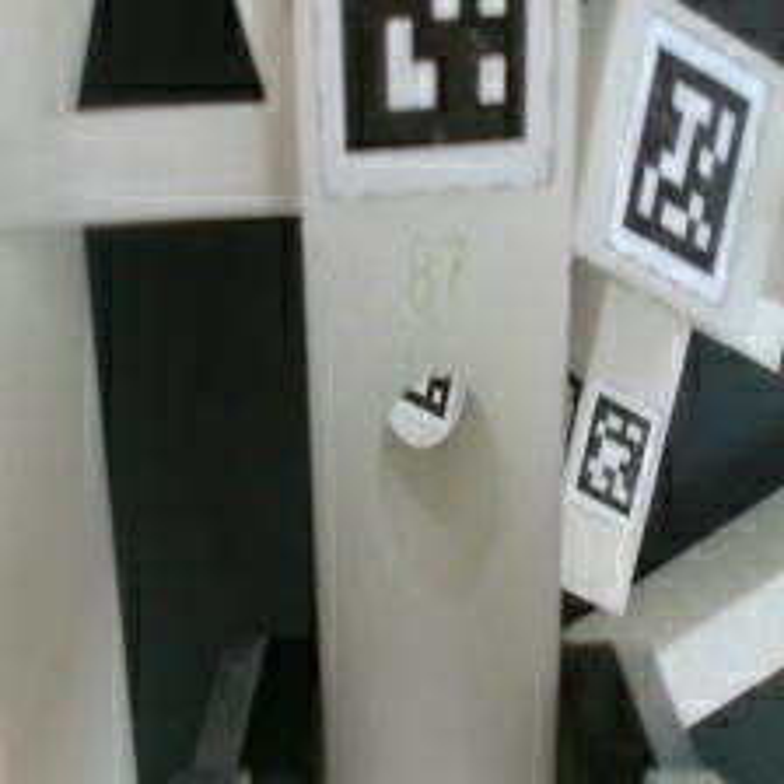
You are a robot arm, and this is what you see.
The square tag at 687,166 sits 110 millimetres from the camera.
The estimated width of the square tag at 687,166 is 24 millimetres.
